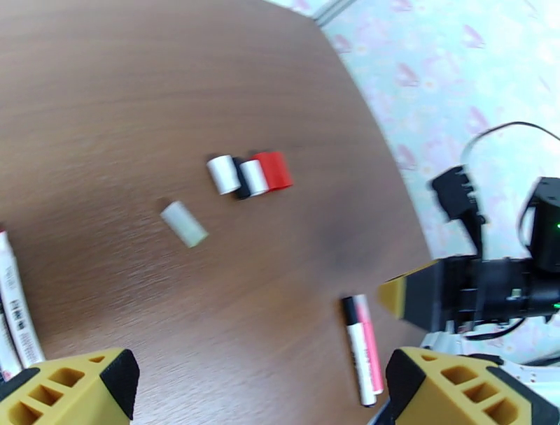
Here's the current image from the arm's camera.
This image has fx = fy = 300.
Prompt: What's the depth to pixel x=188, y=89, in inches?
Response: The camera is 10.8 inches from pixel x=188, y=89.

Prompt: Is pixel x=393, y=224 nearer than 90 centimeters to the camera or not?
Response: yes

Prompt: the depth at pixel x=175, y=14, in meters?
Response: 0.296 meters or so.

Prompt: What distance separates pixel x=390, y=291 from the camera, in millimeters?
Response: Looks like 238 millimeters.

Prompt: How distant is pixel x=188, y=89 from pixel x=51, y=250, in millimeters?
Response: Straight line: 204 millimeters.

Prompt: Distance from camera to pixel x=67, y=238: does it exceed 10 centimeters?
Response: yes

